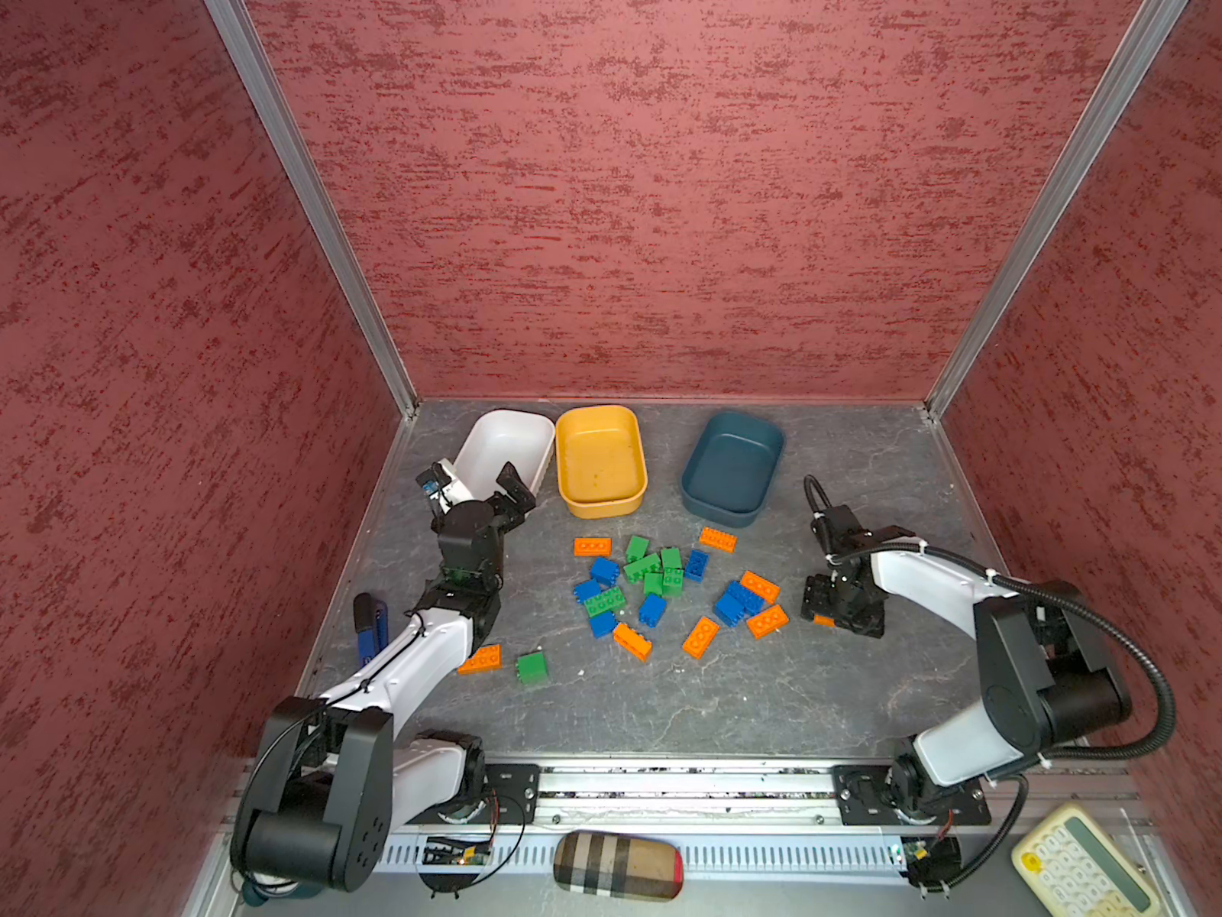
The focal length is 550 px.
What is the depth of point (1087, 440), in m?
0.855
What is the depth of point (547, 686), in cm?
85.2
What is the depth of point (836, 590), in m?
0.786
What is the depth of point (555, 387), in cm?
125.7
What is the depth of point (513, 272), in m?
1.020
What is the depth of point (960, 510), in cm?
110.2
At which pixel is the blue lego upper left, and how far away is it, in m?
(603, 570), 0.959 m
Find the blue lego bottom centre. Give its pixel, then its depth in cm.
(651, 609), 93.1 cm
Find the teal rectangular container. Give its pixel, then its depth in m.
(727, 473), 1.135 m
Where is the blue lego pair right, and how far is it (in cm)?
(736, 603), 91.3 cm
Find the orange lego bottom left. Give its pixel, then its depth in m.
(630, 639), 0.872 m
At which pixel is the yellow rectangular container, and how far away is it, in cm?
(600, 473), 110.6 cm
